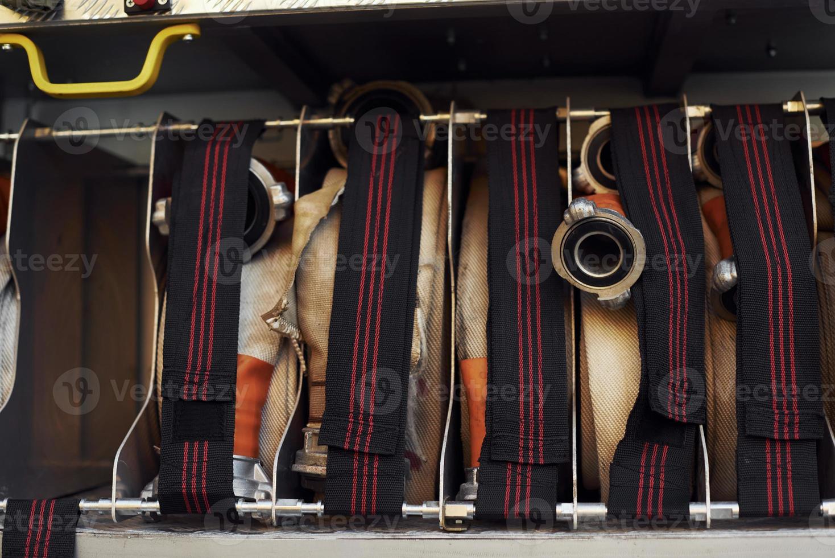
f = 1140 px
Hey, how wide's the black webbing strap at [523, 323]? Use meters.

0.07

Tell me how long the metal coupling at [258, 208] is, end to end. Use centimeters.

15

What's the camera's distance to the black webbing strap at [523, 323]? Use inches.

42

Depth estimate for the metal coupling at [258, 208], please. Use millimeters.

1179

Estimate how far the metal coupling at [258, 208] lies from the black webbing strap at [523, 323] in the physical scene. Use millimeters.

306

